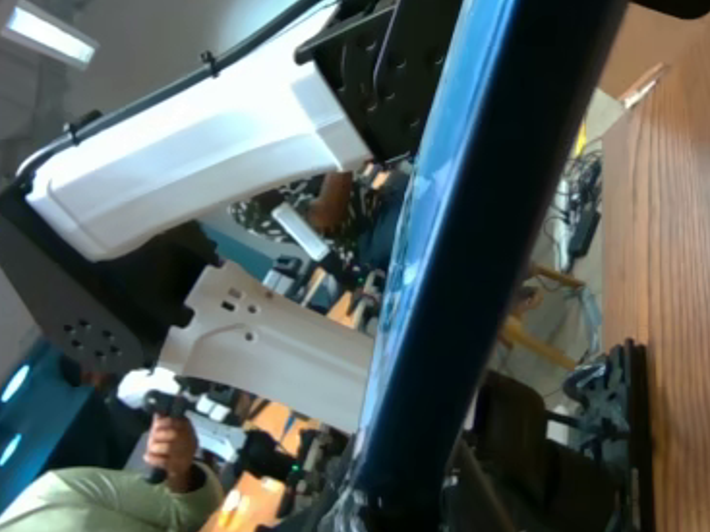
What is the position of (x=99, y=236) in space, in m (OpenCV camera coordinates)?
(-0.132, -0.016, 0.345)

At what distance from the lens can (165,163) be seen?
0.305 m

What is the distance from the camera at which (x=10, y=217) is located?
0.338 meters

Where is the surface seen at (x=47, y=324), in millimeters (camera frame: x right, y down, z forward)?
(-176, 33, 388)

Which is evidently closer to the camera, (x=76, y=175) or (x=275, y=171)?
(x=275, y=171)

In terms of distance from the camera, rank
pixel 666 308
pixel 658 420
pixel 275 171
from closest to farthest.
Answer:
pixel 275 171 → pixel 658 420 → pixel 666 308

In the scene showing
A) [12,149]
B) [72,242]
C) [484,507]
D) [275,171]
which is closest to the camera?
[484,507]

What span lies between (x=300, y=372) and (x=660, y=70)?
2.177ft

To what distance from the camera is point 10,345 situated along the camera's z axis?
203.59 inches

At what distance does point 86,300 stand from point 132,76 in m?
4.950

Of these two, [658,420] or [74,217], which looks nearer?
[74,217]

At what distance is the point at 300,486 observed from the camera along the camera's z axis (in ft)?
4.828

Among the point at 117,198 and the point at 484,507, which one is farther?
the point at 117,198

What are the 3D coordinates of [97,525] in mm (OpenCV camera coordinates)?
(-499, 508, 1319)

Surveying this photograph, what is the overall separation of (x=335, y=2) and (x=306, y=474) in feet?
4.407

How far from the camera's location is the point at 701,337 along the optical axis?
1.609 ft

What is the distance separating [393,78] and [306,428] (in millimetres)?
1392

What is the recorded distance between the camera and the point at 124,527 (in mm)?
1348

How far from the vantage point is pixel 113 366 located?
395mm

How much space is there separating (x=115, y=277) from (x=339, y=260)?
5.287 ft

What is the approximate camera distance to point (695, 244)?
55.4 cm

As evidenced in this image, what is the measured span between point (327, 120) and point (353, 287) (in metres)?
1.729

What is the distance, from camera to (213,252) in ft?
1.332
